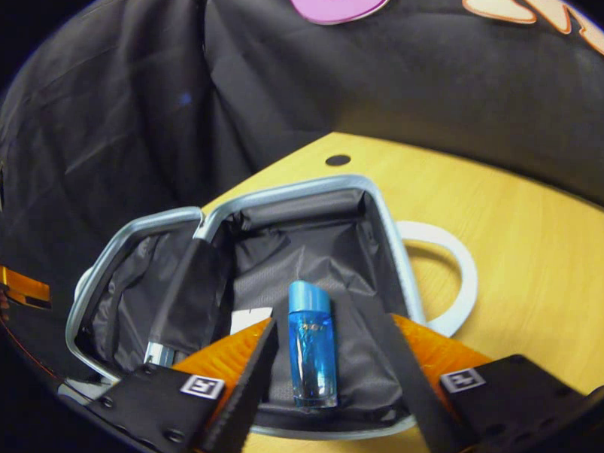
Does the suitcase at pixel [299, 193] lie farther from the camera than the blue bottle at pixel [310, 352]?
yes
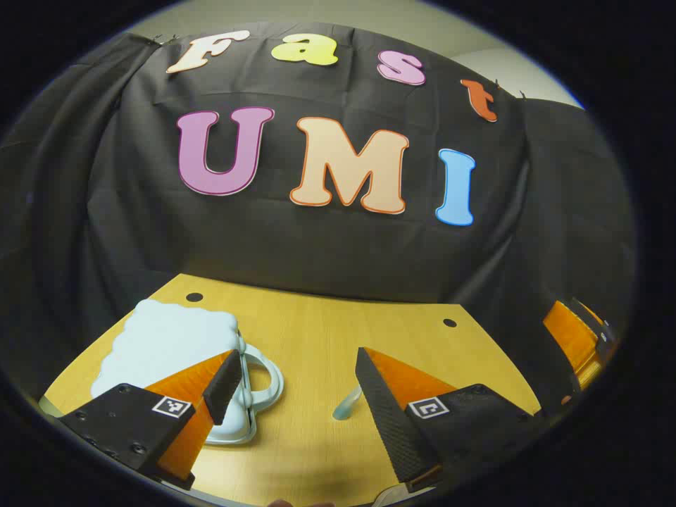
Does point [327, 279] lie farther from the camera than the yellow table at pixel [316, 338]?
yes
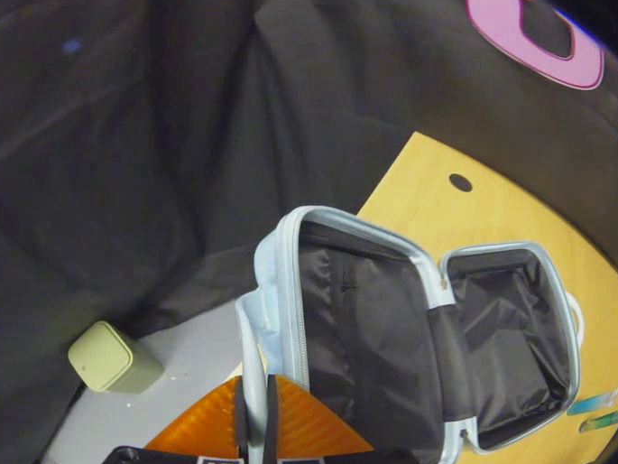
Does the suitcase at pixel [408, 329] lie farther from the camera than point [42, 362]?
no
